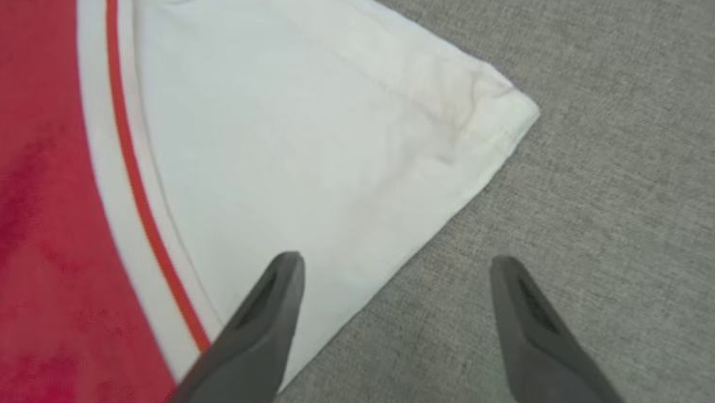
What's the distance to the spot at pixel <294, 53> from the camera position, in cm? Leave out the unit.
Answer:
15.6
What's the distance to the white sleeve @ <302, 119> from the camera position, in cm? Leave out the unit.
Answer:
15.0
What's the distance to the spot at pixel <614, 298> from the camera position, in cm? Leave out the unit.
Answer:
12.9
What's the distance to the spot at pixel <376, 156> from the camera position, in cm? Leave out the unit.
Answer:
14.4
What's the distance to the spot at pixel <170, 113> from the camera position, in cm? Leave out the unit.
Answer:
14.9
